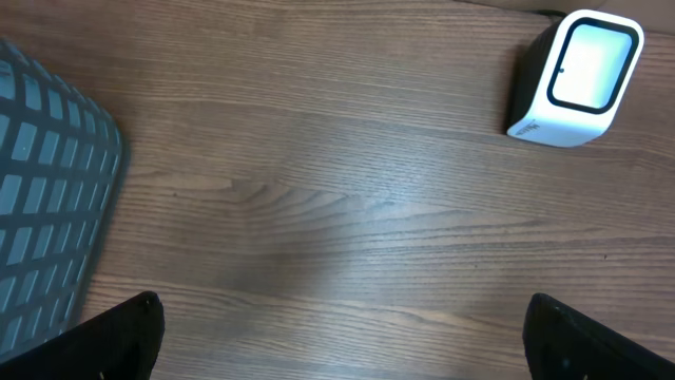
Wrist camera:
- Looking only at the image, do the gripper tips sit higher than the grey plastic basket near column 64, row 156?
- No.
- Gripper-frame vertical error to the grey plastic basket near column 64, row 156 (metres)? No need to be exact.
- Move 0.02 m down.
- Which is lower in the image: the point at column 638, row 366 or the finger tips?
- In the image, the point at column 638, row 366 appears lower than the finger tips.
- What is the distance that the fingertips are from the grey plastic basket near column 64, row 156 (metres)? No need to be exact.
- 0.29 m away.
